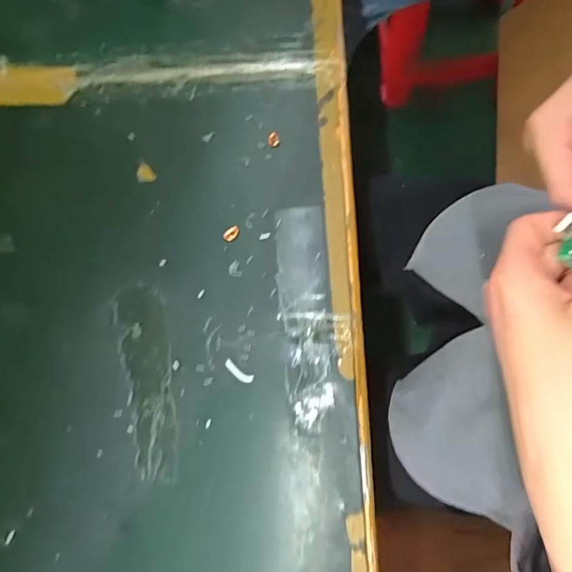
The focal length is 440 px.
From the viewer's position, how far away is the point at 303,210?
416 mm

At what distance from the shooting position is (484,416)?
0.44m

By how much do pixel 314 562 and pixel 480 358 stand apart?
0.813ft

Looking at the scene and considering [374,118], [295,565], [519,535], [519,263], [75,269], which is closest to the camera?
[519,263]

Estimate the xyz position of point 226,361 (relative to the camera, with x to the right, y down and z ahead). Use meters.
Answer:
(-0.049, 0.064, 0.402)

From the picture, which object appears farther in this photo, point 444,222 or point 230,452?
point 444,222

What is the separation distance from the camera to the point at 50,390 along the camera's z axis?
42.7cm

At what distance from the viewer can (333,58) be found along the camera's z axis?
1.426ft

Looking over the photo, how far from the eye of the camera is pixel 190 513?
38.5 centimetres

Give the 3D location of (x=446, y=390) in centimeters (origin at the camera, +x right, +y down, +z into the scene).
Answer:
(17.5, 11.2, 46.6)

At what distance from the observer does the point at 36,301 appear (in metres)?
0.44

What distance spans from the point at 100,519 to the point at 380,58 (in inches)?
42.48

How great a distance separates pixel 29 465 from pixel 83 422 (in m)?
0.05

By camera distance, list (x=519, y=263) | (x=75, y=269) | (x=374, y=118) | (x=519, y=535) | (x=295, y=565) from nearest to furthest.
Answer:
(x=519, y=263) → (x=519, y=535) → (x=295, y=565) → (x=75, y=269) → (x=374, y=118)

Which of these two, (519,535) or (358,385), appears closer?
(519,535)

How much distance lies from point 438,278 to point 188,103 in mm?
326

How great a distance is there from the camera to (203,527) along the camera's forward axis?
380 millimetres

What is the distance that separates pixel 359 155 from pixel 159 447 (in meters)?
0.93

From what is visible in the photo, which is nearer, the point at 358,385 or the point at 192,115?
the point at 358,385

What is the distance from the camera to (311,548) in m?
0.36

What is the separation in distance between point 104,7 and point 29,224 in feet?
0.81

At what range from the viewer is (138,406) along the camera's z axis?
406mm

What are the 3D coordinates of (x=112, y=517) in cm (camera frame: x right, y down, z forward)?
(-13.5, 18.3, 39.1)
